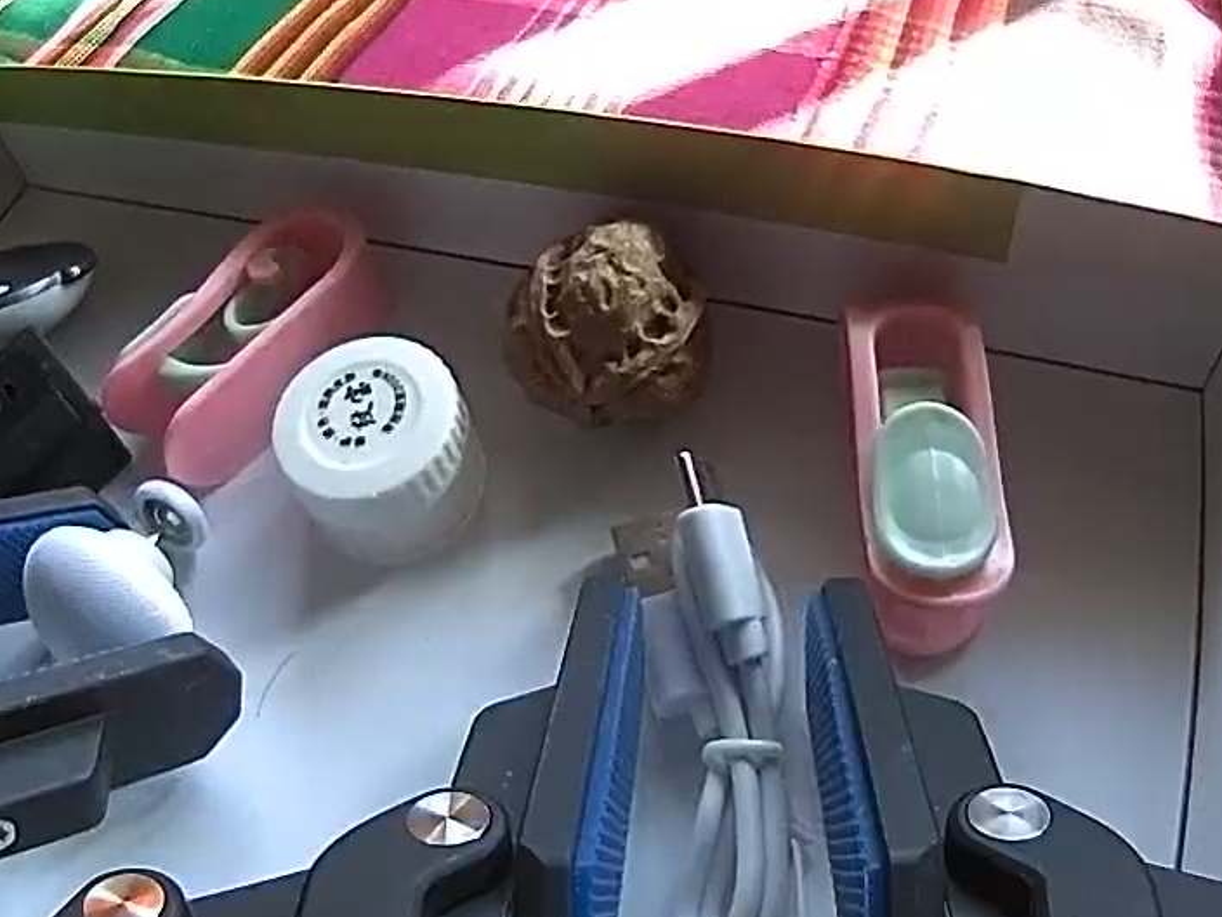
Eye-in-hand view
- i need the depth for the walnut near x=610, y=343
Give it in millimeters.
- 136 mm
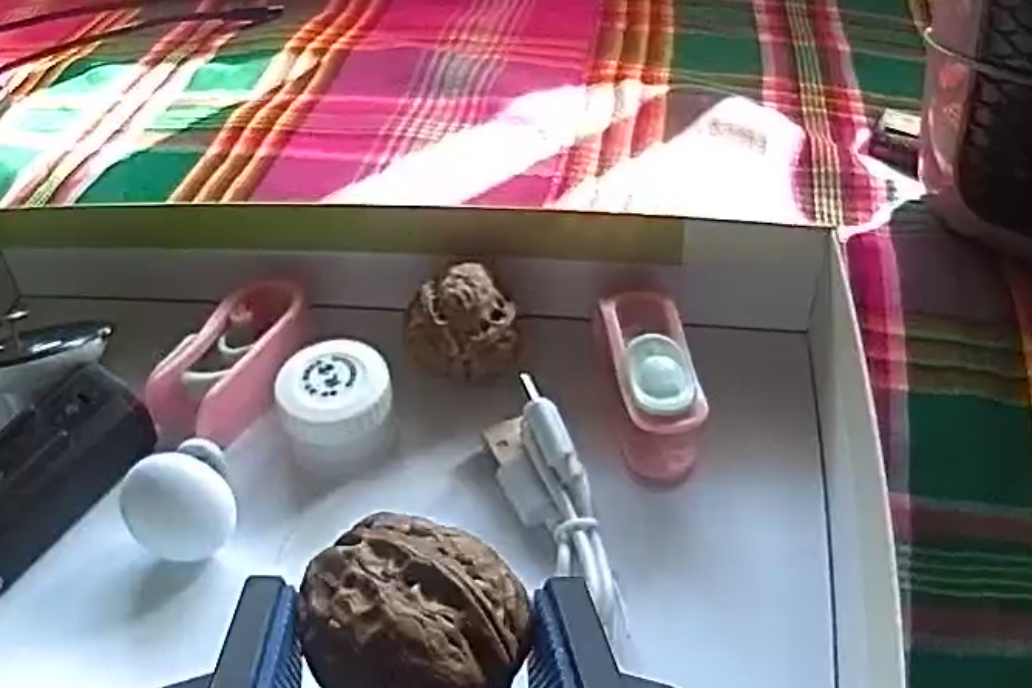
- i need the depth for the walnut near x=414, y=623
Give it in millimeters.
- 107 mm
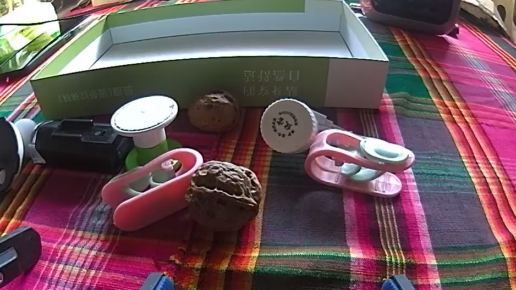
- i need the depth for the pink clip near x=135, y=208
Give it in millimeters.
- 134 mm
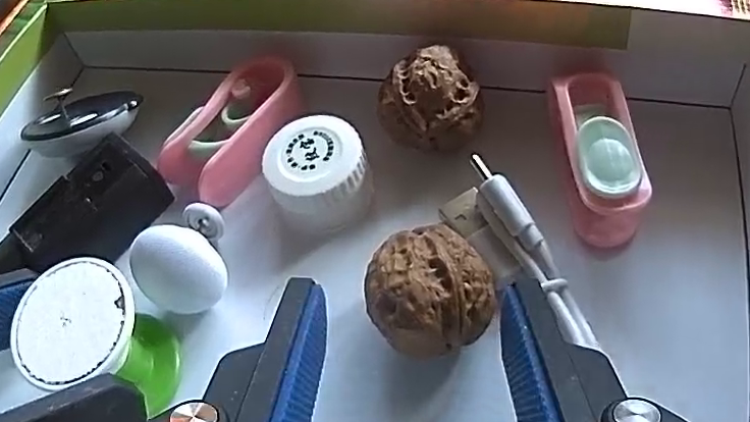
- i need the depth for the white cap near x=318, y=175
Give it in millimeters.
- 156 mm
